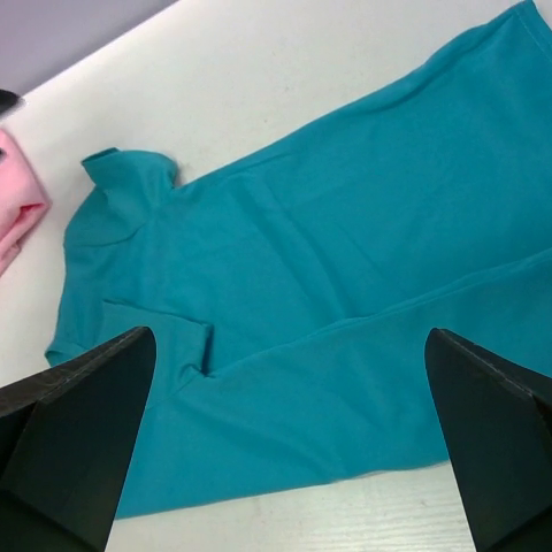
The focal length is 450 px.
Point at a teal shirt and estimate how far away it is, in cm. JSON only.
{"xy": [472, 200], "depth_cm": 34.8}
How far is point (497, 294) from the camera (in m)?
0.321
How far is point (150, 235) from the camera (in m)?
0.491
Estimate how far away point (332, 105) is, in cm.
43.0
